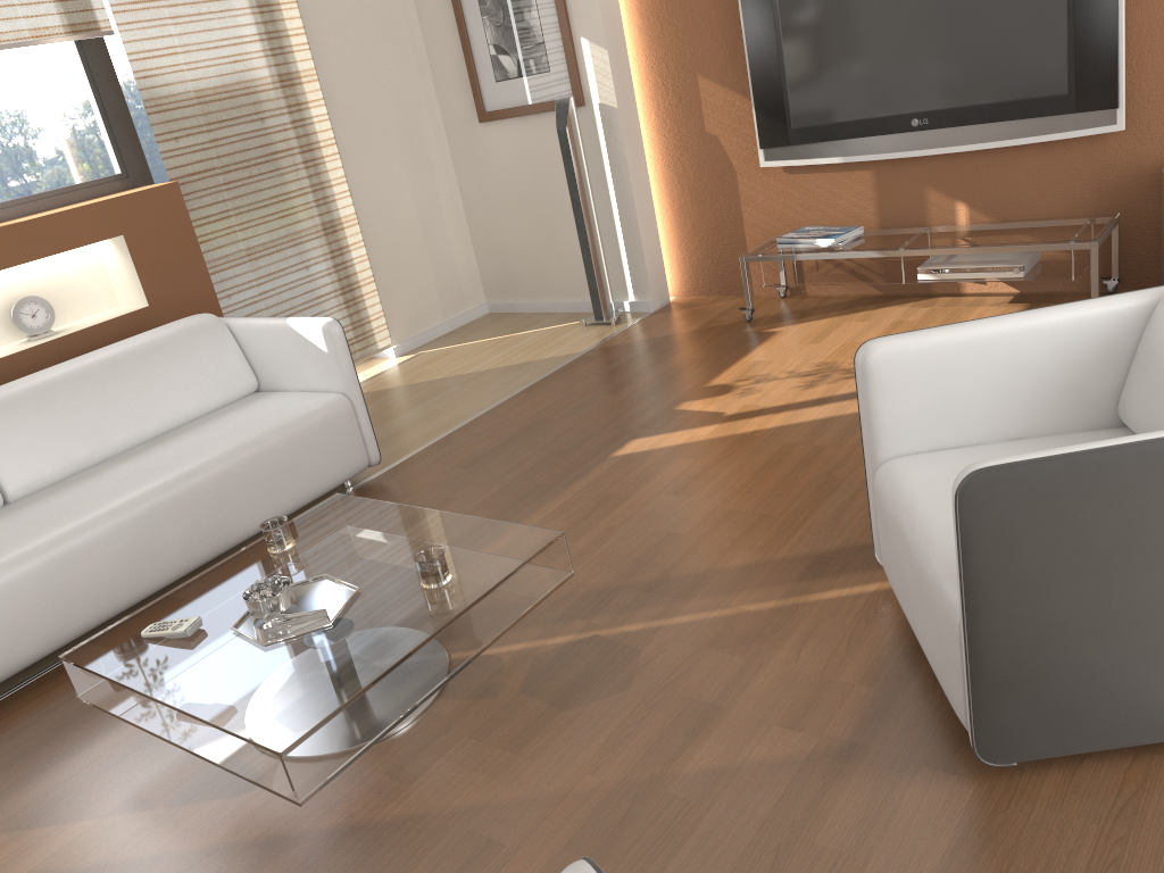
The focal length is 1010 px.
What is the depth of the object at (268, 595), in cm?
243.4
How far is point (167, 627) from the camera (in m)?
2.433
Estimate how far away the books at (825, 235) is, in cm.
471.3
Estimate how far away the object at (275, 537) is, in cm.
278.3
